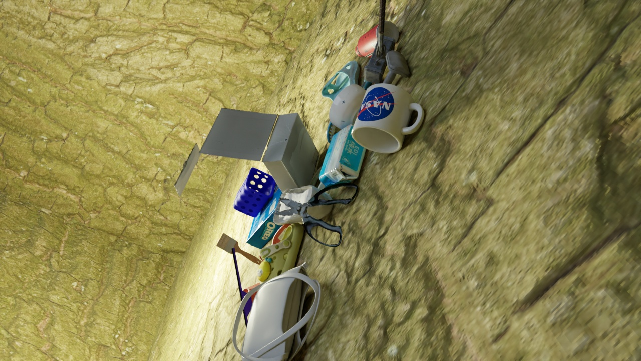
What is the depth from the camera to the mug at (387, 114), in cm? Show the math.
Edge pixels: (399, 87), (375, 152)
True size across the view ≈ 12.2 cm
Size in pixels = √((399 - 375)² + (152 - 87)²) = 69 px
Focal length ≈ 460 px
Depth = focal length · true size / size in pixels = 460 · 12.2 / 69 = 81.3 cm
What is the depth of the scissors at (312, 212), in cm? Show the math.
Edge pixels: (279, 199), (354, 199)
True size across the view ≈ 15.2 cm
Size in pixels = 354 - 279 = 75 px
Depth = focal length · true size / size in pixels = 460 · 15.2 / 75 = 93.2 cm
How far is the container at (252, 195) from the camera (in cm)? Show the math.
Edge pixels: (266, 173), (244, 213)
True size across the view ≈ 13.5 cm
Size in pixels = √((266 - 244)² + (213 - 173)²) = 46 px
Depth = focal length · true size / size in pixels = 460 · 13.5 / 46 = 135.0 cm
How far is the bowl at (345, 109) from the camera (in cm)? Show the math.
Edge pixels: (357, 84), (337, 128)
True size across the view ≈ 10.7 cm
Size in pixels = √((357 - 337)² + (128 - 84)²) = 48 px
Depth = focal length · true size / size in pixels = 460 · 10.7 / 48 = 102.5 cm
